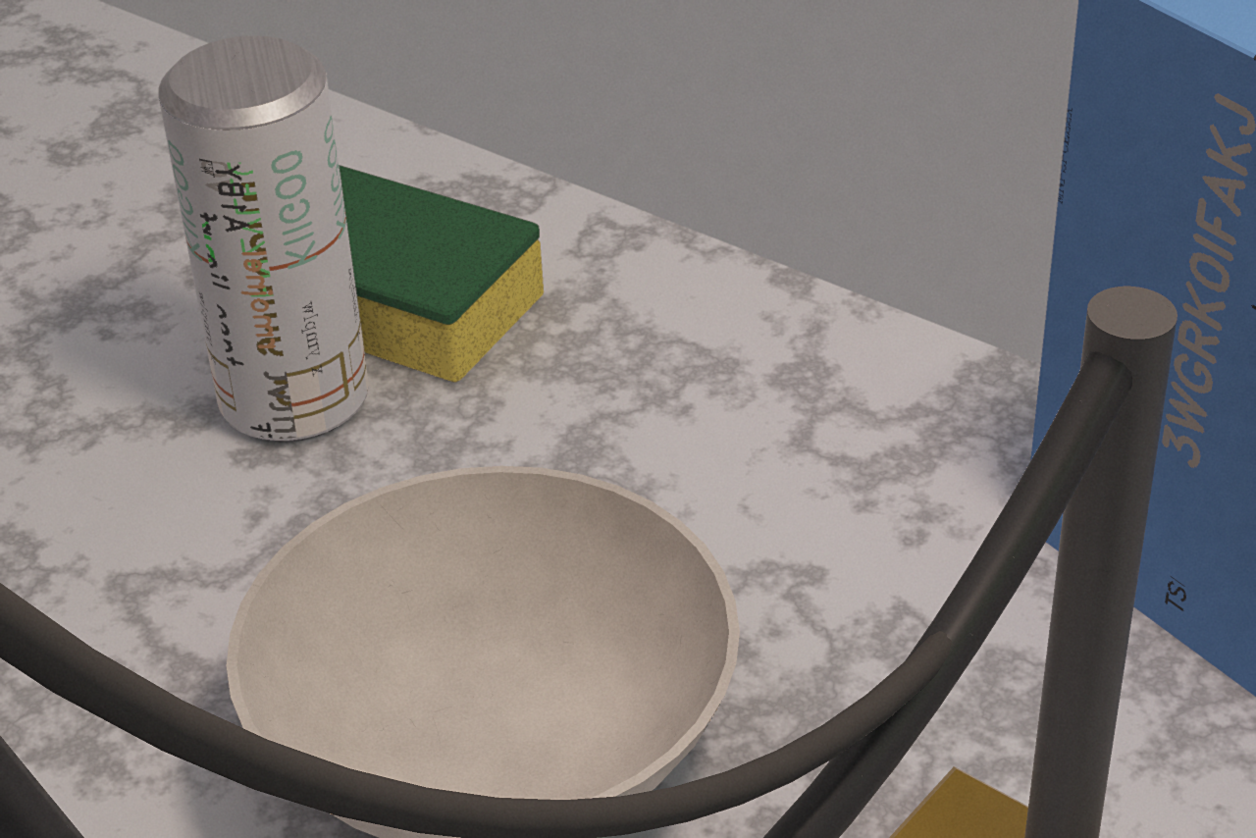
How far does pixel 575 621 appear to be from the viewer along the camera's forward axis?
0.694 m

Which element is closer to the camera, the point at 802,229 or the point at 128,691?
the point at 128,691

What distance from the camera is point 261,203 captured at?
71.5 cm

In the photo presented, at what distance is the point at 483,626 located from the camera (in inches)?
27.50

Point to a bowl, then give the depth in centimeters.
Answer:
[489, 638], 69.8 centimeters

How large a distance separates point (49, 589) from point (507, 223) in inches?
8.37

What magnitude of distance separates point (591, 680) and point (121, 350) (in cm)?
24.8

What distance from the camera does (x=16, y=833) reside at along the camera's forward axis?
24.2cm

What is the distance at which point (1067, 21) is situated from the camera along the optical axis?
2.239 metres

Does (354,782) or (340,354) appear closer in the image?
(354,782)

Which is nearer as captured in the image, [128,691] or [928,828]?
[128,691]

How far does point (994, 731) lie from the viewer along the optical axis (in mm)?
668

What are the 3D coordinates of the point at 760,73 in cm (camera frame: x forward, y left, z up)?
(218.2, -12.8, 33.4)

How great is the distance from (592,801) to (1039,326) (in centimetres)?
154.6

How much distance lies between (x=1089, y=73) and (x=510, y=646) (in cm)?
24.3

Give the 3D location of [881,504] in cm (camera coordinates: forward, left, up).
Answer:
(74.7, -8.4, -2.8)

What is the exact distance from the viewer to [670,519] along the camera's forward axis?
2.218 feet

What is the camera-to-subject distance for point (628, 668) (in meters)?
0.680

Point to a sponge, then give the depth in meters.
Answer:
(436, 274), 0.800 meters
